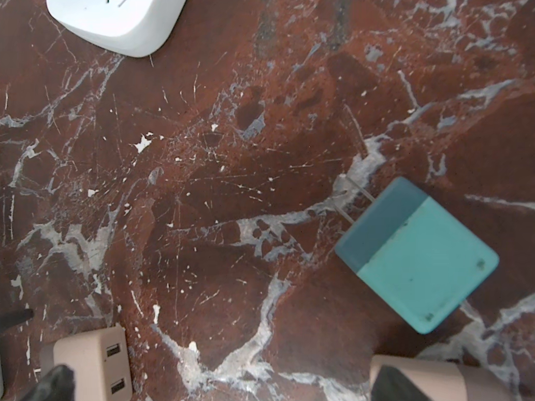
Were the photo reflected across its vertical midline, where would the teal plug end up, left or right? Answer: Left
If you cut the photo in half but wanted to keep the teal plug, which half would you throw away, right or left? Answer: Left
